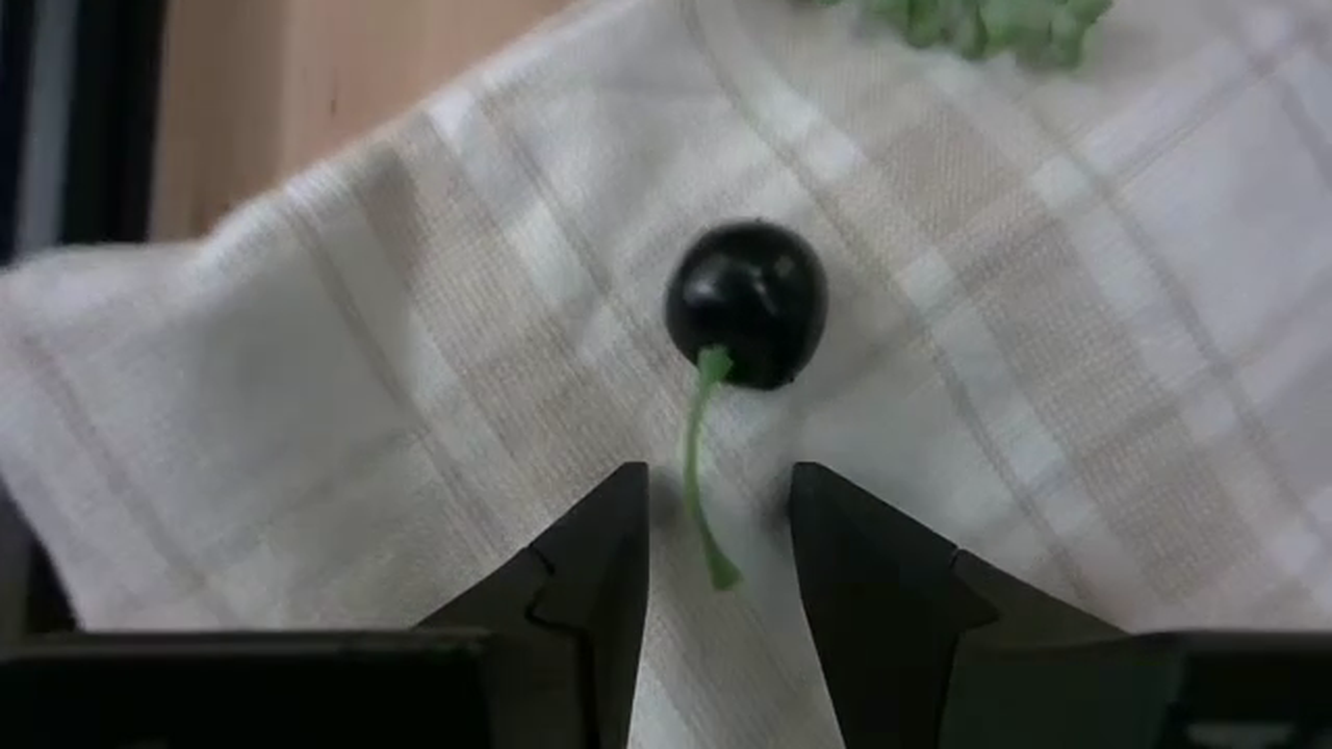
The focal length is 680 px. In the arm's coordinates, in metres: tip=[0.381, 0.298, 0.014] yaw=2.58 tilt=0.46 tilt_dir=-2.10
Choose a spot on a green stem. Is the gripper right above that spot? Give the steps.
Green stem: at (694, 471)
Spot straight below the gripper: (732, 497)
Error right in the picture ≈ -0.006 m
Error up in the picture ≈ 0.004 m
Picture right, in the arm's axes = (cos(yaw), sin(yaw)) = (cos(2.58), sin(2.58)) = (-0.846, 0.533)
Picture up, in the arm's axes = (-sin(yaw), cos(yaw)) = (-0.533, -0.846)
Move = error right × picture right + error up × picture up = -0.006 × (-0.846, 0.533) + 0.004 × (-0.533, -0.846) = (0.003, -0.007) m
Target = tip + move = (0.381, 0.298) + (0.003, -0.007) = (0.384, 0.291) m
Length of the move = √(0.003² + (-0.007)²) = 0.008 m
Lined up (within 0.02 m)? 0.008 < 0.02, so yes
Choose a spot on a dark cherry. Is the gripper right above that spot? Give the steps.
Dark cherry: at (744, 302)
Spot straight below the gripper: (732, 497)
Error right in the picture ≈ 0.000 m
Error up in the picture ≈ 0.027 m
Picture right, in the arm's axes = (cos(yaw), sin(yaw)) = (cos(2.58), sin(2.58)) = (-0.846, 0.533)
Picture up, in the arm's axes = (-sin(yaw), cos(yaw)) = (-0.533, -0.846)
Move = error right × picture right + error up × picture up = 0.000 × (-0.846, 0.533) + 0.027 × (-0.533, -0.846) = (-0.014, -0.023) m
Target = tip + move = (0.381, 0.298) + (-0.014, -0.023) = (0.367, 0.275) m
Length of the move = √((-0.014)² + (-0.023)²) = 0.027 m
Lined up (within 0.02 m)? 0.027 ≥ 0.02, so no
